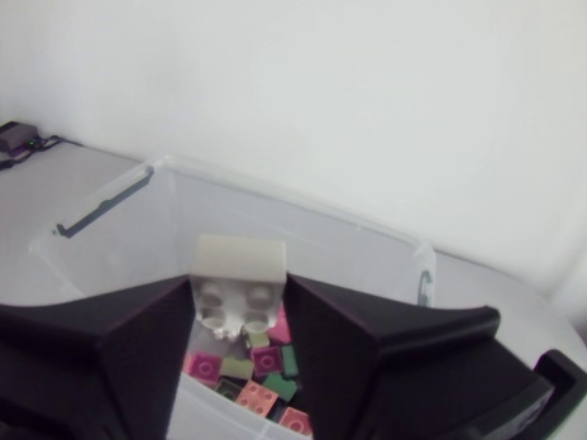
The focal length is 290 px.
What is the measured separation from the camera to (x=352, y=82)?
0.393 m

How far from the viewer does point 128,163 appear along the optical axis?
0.574 meters

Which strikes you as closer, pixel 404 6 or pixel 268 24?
pixel 404 6

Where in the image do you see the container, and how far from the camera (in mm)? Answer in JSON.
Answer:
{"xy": [104, 202], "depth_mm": 220}

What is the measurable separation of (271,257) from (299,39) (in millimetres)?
374

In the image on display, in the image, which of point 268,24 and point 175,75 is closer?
point 268,24

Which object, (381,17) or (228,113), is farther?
(228,113)

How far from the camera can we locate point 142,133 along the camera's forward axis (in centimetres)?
54.6

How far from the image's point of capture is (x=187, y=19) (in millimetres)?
379

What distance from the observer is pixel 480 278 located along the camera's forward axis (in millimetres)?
459

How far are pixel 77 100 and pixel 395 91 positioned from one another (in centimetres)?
72.4

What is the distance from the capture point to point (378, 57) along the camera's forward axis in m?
0.360

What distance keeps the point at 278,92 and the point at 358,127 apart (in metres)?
0.138

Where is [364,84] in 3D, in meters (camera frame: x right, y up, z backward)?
(0.114, 0.200, -0.389)

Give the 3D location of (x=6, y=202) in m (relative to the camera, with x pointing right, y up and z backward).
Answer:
(-0.613, 0.027, -0.390)

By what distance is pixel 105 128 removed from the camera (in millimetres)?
563

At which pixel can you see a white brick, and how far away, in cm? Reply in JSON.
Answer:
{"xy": [238, 269], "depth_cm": 12.2}

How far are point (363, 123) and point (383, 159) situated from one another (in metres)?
0.070

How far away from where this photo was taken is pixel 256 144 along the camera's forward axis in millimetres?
497
